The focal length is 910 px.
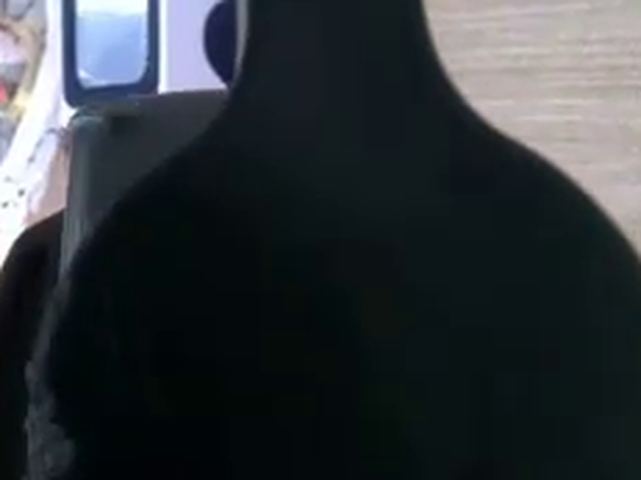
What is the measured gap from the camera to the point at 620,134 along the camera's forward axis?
369 mm

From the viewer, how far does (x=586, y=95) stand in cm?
37.8

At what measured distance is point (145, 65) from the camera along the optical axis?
45.6 centimetres

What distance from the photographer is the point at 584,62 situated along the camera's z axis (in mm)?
381

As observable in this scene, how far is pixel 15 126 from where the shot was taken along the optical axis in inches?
25.58

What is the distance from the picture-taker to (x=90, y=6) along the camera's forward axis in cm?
48.6

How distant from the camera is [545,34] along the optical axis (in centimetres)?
39.2

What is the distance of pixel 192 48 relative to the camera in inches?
18.19

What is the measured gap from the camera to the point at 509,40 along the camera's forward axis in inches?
15.85
